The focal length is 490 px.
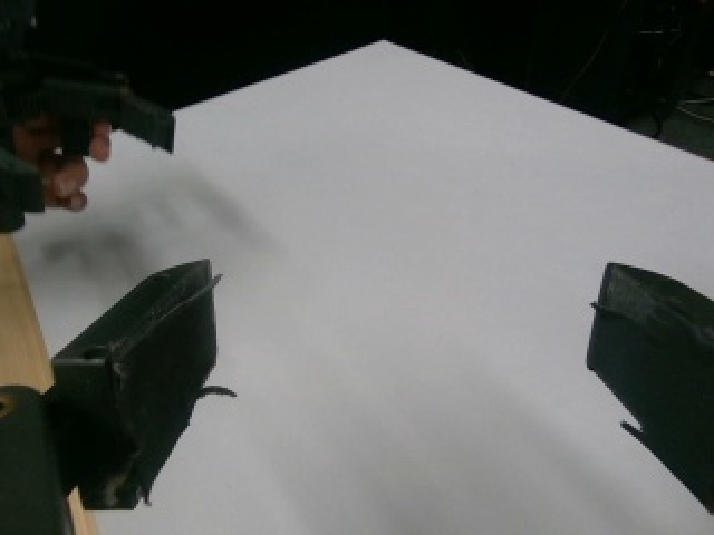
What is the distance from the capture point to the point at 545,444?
0.238m

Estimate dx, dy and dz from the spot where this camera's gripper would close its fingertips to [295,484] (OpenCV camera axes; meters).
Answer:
(-0.038, 0.099, 0.121)

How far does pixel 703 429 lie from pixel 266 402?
228 mm

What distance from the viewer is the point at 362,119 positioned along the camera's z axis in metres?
0.503

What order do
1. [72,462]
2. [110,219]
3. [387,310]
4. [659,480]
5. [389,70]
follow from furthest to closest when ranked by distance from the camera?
[389,70] > [110,219] > [387,310] > [659,480] > [72,462]

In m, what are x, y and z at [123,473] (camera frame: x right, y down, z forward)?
(-0.032, 0.028, 0.066)

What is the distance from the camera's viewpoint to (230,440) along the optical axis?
0.253 m

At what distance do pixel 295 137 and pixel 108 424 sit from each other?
1.479 feet

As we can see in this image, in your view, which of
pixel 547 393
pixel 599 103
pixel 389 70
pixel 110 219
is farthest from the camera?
pixel 599 103

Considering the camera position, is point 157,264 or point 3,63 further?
point 157,264

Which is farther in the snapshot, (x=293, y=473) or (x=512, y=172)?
(x=512, y=172)

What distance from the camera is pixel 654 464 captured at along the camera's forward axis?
0.227 meters

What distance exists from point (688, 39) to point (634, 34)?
0.153 meters

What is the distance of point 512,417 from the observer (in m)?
0.250

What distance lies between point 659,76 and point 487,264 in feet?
5.229

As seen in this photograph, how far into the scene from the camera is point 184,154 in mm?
478

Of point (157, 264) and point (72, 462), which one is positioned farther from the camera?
point (157, 264)

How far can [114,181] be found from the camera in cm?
45.1

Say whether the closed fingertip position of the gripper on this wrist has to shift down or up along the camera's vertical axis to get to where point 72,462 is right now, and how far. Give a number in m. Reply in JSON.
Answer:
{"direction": "down", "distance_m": 0.020}

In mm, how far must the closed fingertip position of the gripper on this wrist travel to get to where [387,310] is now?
198

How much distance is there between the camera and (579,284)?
0.314 metres

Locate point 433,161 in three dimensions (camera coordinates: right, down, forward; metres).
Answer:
(0.069, -0.095, 0.434)

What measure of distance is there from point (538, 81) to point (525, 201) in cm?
130.4

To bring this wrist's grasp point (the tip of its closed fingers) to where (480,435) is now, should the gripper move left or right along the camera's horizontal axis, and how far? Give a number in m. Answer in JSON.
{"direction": "right", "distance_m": 0.054}

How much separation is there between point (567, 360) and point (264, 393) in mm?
171

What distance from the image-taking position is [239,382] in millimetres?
278

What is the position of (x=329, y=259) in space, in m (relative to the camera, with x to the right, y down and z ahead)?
(-0.020, -0.006, 0.350)
